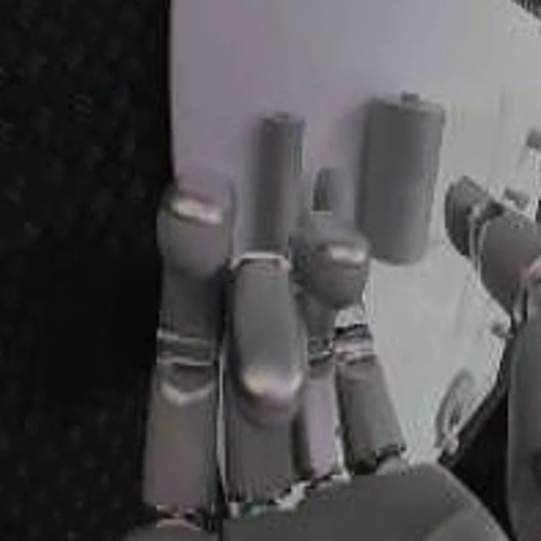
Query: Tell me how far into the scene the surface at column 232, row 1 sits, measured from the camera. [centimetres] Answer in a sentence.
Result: The surface at column 232, row 1 appears at a camera distance of 11.5 centimetres.
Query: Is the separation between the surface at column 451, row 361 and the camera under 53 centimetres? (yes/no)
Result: yes
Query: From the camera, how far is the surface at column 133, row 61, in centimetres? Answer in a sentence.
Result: The surface at column 133, row 61 is at a depth of 11.1 centimetres.
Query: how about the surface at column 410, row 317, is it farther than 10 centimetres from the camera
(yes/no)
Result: yes
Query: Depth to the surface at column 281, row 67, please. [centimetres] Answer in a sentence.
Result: The surface at column 281, row 67 is at a depth of 13.3 centimetres.
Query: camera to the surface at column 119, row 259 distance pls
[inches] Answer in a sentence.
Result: The depth of the surface at column 119, row 259 is 5.1 inches.
